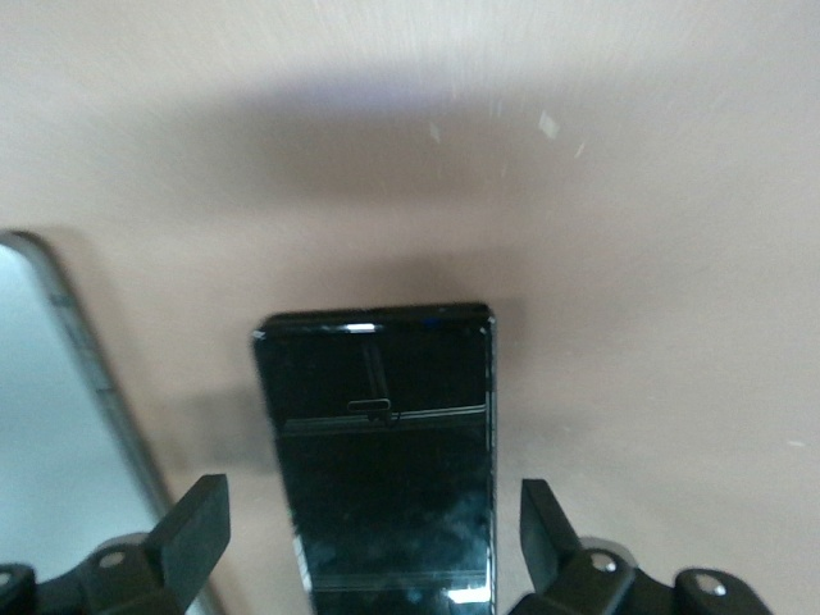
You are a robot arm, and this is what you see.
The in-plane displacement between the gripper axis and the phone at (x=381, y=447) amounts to 1 mm to the right and 21 mm up.
